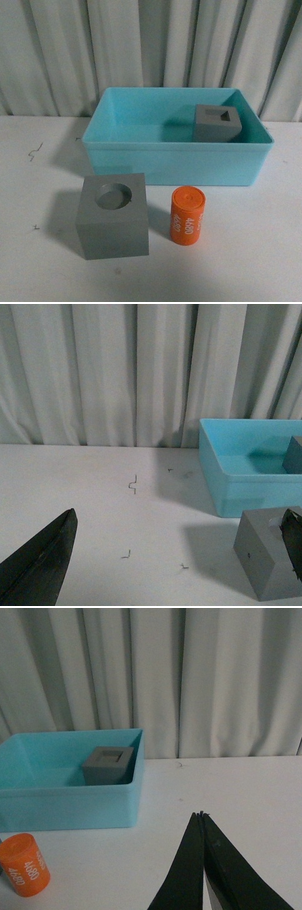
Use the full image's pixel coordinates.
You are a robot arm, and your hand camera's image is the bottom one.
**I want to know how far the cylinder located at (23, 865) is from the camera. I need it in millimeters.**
~327 mm

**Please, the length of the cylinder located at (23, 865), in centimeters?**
~9.2 cm

